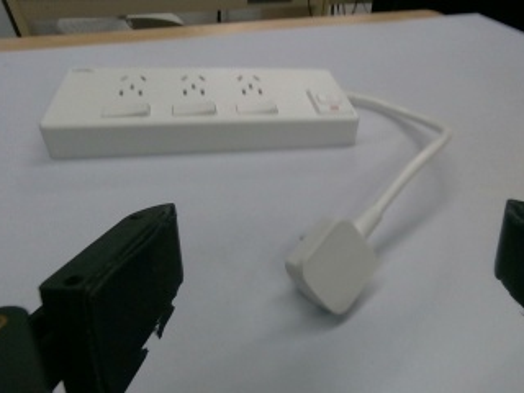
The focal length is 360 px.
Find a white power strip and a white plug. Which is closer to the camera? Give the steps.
White power strip: at (123, 110), depth ≈ 23.5 cm
White plug: at (331, 266), depth ≈ 16.1 cm
Compare the depths: 16.1 < 23.5
Closer to the camera: white plug
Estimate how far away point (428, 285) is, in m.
0.191
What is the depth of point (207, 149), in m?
0.254
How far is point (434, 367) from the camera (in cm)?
15.9
